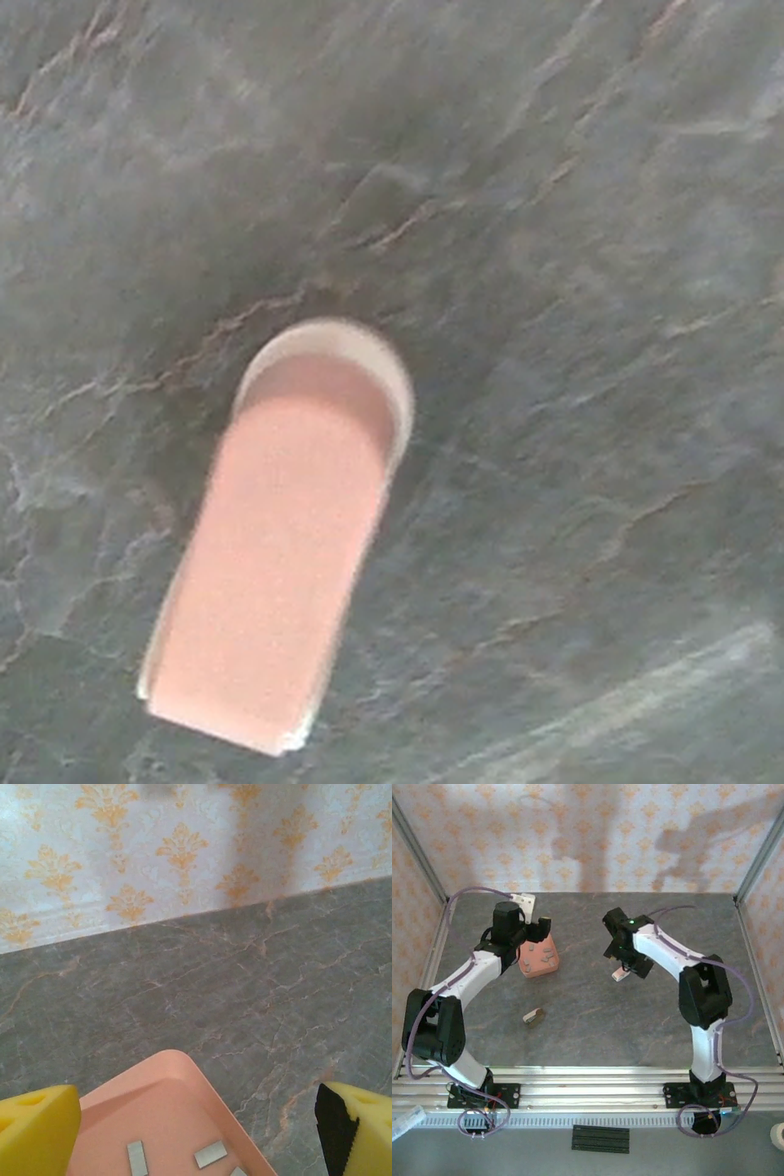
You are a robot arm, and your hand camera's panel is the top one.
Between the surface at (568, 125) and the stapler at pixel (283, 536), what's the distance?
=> around 7.7 cm
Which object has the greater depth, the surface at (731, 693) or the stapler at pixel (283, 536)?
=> the surface at (731, 693)
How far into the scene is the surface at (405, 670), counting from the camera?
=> around 16.9 cm
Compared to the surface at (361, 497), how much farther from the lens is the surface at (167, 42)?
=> around 2.5 cm
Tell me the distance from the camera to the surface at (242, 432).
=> around 11.9 cm
